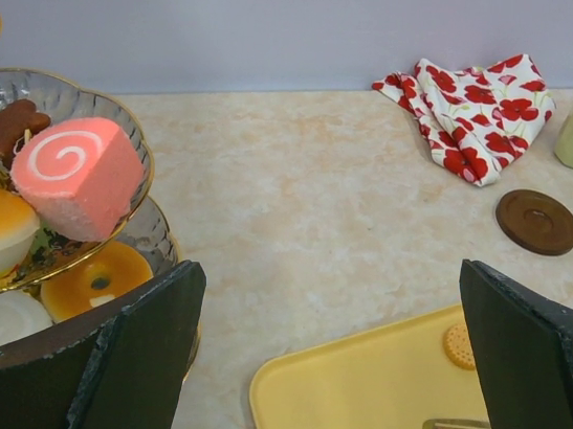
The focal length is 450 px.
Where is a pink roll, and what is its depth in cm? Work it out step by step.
Pixel: (76, 168)
Endpoints: (41, 216), (124, 133)
Size in the image = √((124 − 41)² + (216 − 133)²) = 117 px
Real size ≈ 5.6 cm
Depth = focal length × real size ÷ size in the image = 450 × 5.6 ÷ 117 = 21.5 cm
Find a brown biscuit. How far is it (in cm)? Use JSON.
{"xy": [18, 118], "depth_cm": 24.3}
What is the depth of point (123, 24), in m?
0.64
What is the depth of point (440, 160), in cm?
65.6
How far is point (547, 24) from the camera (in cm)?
79.6
